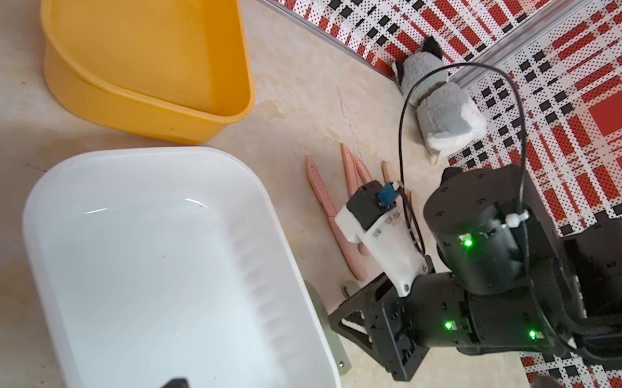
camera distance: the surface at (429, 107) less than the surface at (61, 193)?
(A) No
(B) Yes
(A)
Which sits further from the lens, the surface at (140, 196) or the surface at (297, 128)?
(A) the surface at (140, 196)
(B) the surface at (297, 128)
(B)
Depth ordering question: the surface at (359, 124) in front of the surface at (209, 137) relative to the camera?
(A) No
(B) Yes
(A)
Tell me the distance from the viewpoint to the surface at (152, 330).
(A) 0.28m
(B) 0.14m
(A)
